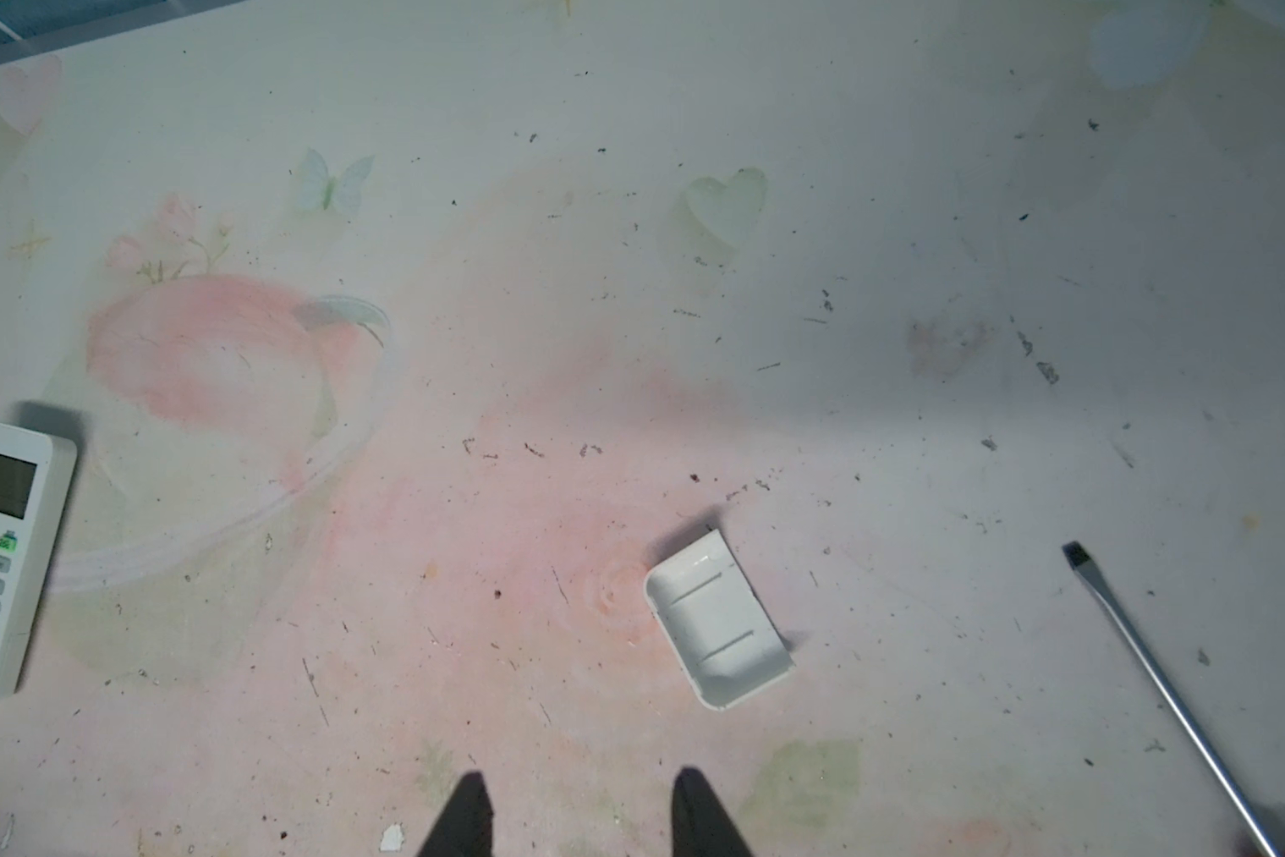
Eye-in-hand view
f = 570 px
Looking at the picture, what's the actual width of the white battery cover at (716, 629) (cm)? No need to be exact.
I'd say 4 centimeters.
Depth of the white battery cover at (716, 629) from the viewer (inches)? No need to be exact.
I'd say 9 inches.
